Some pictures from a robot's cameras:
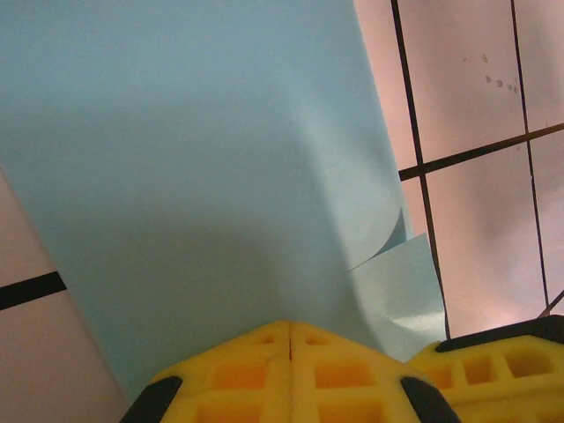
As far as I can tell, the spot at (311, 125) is 10.3 cm from the camera.
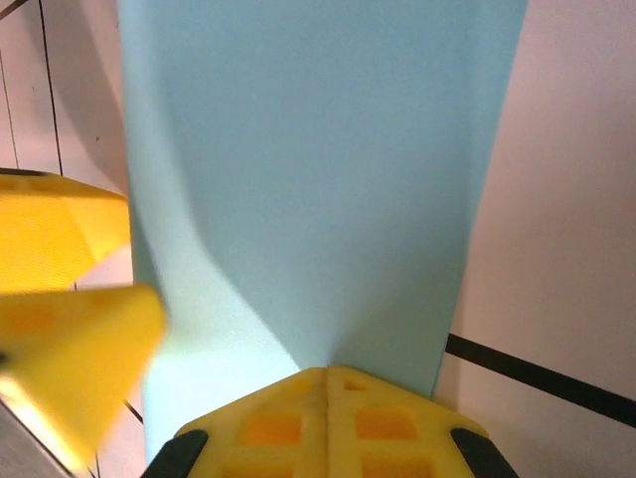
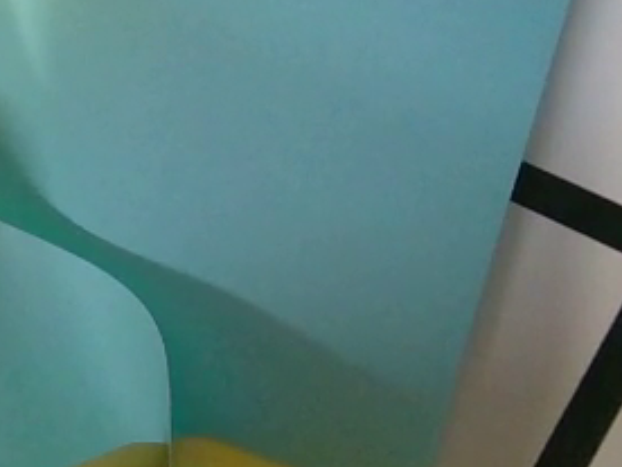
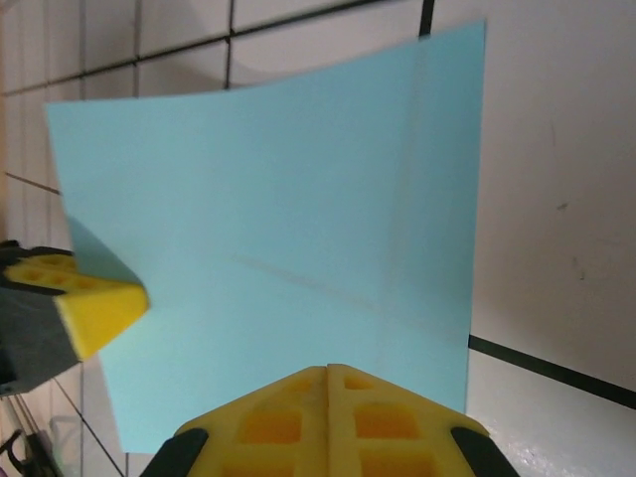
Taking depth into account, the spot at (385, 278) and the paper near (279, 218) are 5.5 cm apart.
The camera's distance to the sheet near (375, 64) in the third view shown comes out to 9.5 cm.
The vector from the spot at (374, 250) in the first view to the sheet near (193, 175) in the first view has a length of 6.6 cm.
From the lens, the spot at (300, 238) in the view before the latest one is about 9.7 cm away.
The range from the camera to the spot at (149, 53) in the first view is 7.7 cm.
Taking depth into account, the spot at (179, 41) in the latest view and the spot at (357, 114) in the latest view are 13.2 cm apart.
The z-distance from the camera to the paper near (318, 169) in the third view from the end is 8.4 cm.
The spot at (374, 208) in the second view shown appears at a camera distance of 7.7 cm.
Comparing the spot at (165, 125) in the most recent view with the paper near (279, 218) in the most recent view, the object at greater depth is the spot at (165, 125) in the most recent view.
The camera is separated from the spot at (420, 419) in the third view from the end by 6.6 cm.
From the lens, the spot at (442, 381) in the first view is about 10.0 cm away.
